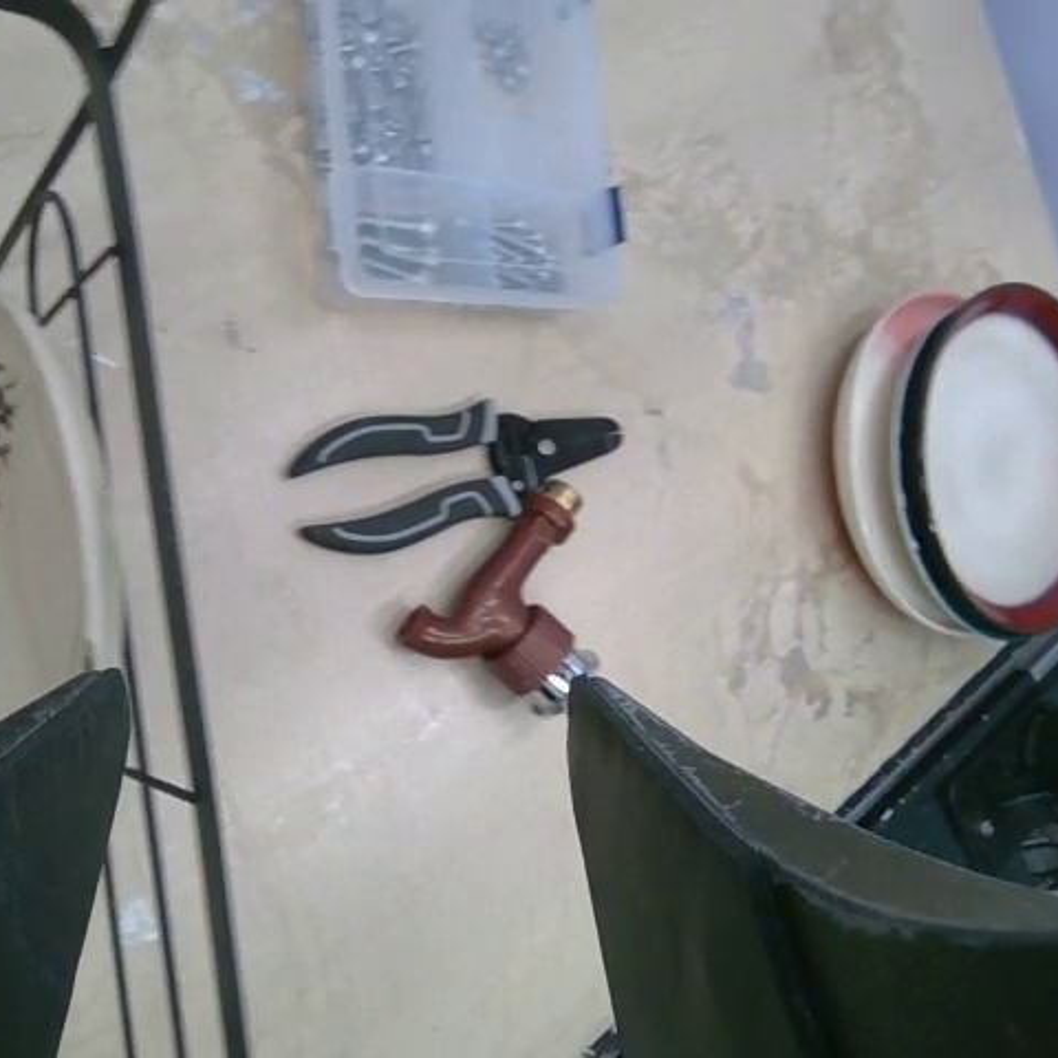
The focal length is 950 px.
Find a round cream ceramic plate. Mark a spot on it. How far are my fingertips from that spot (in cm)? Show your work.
Where the fingertips would meet: pixel (344, 691), depth ≈ 14.8 cm
Round cream ceramic plate: pixel (1006, 428), depth ≈ 56.0 cm
Ahead = object depth - fingertip depth = 56.0 - 14.8 = 41.2 cm
Right of the fingertips ≈ 37.3 cm
Down from the fingertips ≈ -8.6 cm
Straight-line distance = √(ahead² + right² + down²) = √(41.2² + 37.3² + (-8.6)²) = 56.2 cm
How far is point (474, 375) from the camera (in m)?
0.446
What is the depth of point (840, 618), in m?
0.556
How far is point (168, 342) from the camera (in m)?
0.379
